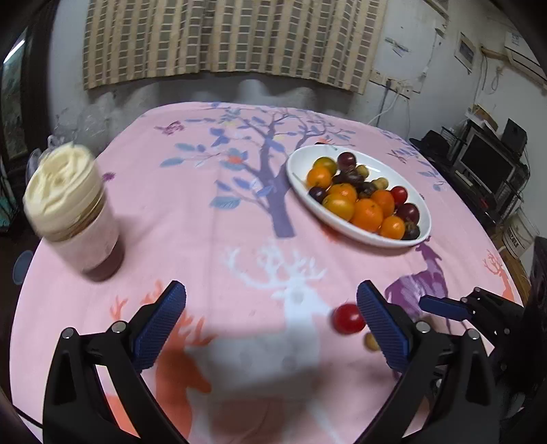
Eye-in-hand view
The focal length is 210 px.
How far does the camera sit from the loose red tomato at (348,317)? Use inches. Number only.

6.4

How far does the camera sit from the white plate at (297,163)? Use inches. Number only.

12.8

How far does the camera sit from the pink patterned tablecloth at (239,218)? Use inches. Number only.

9.9

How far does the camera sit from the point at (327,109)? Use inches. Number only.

38.6

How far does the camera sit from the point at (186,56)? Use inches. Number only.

21.7

